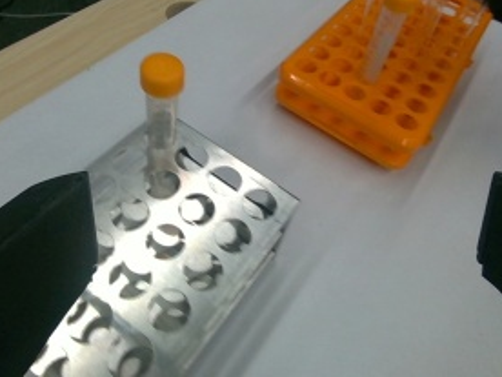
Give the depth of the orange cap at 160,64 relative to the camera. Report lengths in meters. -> 0.185m
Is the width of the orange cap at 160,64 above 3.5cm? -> no
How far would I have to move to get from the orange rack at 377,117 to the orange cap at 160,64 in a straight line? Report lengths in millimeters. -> 176mm
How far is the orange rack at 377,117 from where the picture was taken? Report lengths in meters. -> 0.294m
